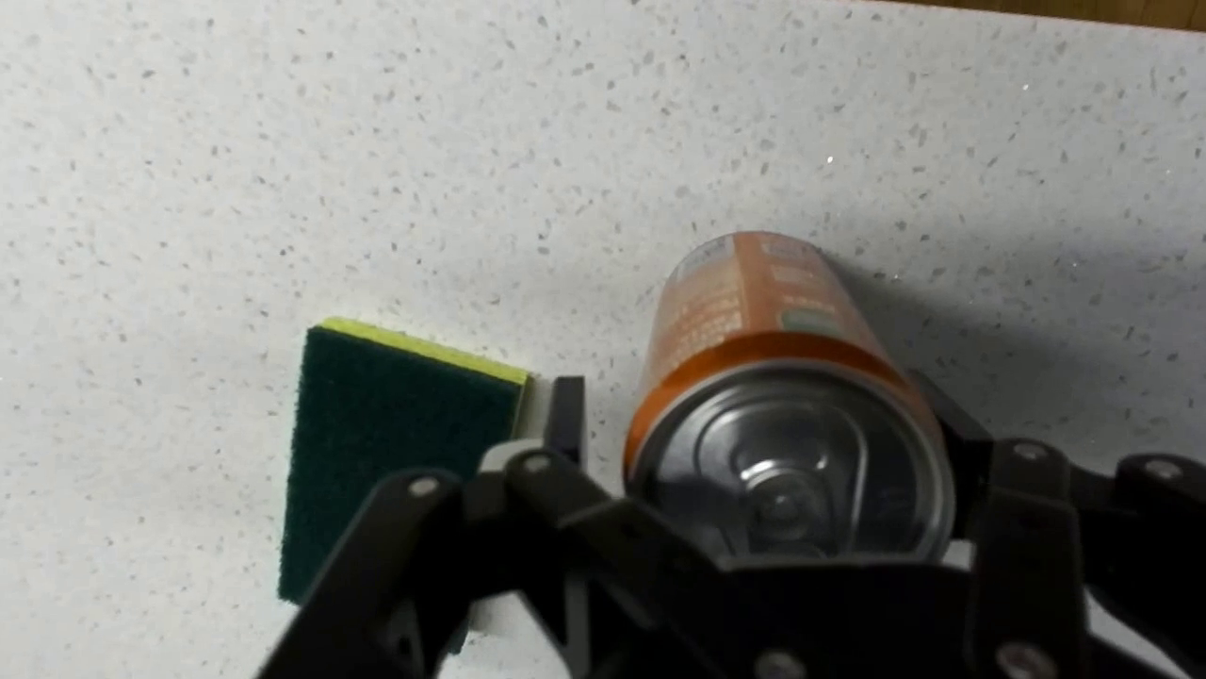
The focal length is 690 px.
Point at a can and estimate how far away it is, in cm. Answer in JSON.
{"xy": [785, 454], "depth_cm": 12.6}
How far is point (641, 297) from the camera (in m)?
0.214
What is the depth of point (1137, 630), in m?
0.114
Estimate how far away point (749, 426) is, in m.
0.126
